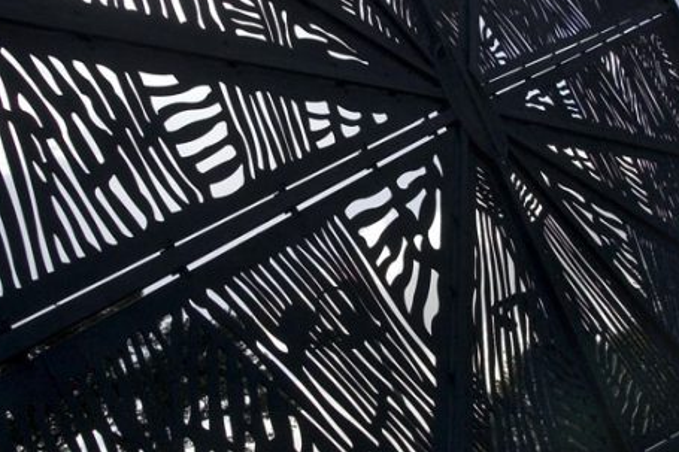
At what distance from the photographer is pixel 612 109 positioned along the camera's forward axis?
15.9 ft

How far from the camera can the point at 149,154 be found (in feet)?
7.66

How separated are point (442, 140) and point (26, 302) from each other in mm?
1770

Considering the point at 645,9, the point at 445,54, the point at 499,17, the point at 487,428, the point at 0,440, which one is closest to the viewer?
the point at 0,440

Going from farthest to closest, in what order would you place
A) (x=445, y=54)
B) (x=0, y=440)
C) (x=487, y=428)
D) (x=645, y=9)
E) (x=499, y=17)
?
(x=645, y=9) > (x=499, y=17) > (x=445, y=54) > (x=487, y=428) > (x=0, y=440)

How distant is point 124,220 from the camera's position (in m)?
2.21

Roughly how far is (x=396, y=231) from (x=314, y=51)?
0.63 m

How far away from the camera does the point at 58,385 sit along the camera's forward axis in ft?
6.41

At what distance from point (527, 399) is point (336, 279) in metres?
0.89

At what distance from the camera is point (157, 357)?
214 centimetres

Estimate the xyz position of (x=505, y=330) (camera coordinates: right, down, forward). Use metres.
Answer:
(0.56, 0.35, 3.21)

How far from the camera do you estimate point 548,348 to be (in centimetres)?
334

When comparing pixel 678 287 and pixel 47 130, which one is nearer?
pixel 47 130

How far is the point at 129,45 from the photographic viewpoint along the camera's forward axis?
2.40 m

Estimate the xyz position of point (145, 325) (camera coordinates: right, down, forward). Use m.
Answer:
(-0.42, 0.22, 2.13)

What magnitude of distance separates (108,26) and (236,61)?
422 mm

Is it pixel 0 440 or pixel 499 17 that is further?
pixel 499 17

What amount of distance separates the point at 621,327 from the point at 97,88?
7.73 ft

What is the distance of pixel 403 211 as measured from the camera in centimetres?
300

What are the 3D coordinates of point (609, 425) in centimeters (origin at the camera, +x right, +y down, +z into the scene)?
(95, 70, 336)

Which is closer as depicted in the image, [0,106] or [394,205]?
[0,106]

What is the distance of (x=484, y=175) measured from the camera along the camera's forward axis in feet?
11.4

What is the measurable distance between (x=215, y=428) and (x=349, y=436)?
438 mm
